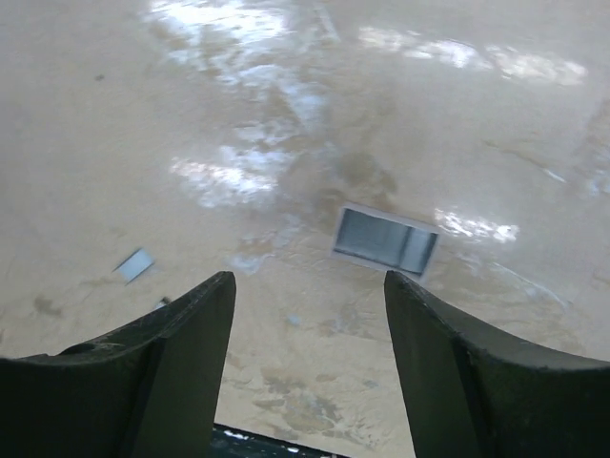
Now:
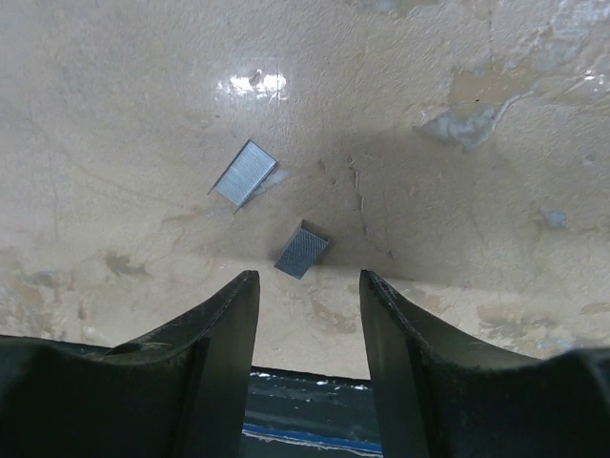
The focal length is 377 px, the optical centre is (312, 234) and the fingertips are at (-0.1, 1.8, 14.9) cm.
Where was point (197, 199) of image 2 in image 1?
[105, 274]
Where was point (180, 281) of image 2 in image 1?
[82, 323]
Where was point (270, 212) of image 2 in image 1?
[147, 289]
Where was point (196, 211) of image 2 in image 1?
[103, 280]
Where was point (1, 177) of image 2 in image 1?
out of view
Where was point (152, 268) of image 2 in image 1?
[66, 312]
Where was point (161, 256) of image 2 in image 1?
[74, 304]
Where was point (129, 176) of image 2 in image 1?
[68, 253]
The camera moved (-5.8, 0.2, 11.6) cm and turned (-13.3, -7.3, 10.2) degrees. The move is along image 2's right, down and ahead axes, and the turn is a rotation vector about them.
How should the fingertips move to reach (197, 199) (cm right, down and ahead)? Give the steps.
Same point in image 1: (105, 274)
Lens distortion: small, but there's too little parallax to triangulate reliably
Depth ≈ 15.0 cm
Right of the camera = (x - centre x) × depth / focal length = (197 - 312) × 15.0 / 377 = -4.6 cm
Down from the camera = (y - centre y) × depth / focal length = (199 - 234) × 15.0 / 377 = -1.4 cm
From the fingertips = (right, down, depth) - fingertips = (-4.6, -1.4, 15.0) - (-0.1, 1.8, 14.9) = (-4.5, -3.2, 0.1) cm
If I closed now, would that point be between the fingertips? no
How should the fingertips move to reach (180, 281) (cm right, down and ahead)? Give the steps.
Same point in image 1: (82, 323)
Lens distortion: small, but there's too little parallax to triangulate reliably
Depth ≈ 18.1 cm
Right of the camera = (x - centre x) × depth / focal length = (180 - 312) × 18.1 / 377 = -6.3 cm
Down from the camera = (y - centre y) × depth / focal length = (281 - 234) × 18.1 / 377 = 2.3 cm
From the fingertips = (right, down, depth) - fingertips = (-6.3, 2.3, 18.1) - (-0.1, 1.8, 14.9) = (-6.2, 0.5, 3.2) cm
If I closed now, would that point be between the fingertips? no
